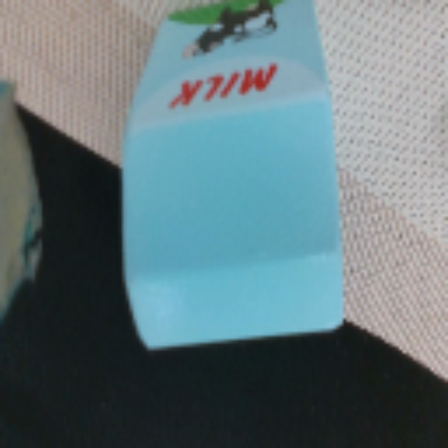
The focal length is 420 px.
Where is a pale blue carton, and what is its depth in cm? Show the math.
Position in the image: (236, 201)
Edge pixels: (125, 179), (335, 166)
Apparent span = √((335 − 125)² + (179 − 166)²) = 210 px
True span ≈ 4.3 cm
Distance = focal length × true span / apparent span = 420 × 4.3 / 210 = 8.6 cm
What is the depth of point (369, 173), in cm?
14.9
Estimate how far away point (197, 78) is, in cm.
9.6
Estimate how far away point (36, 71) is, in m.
0.13
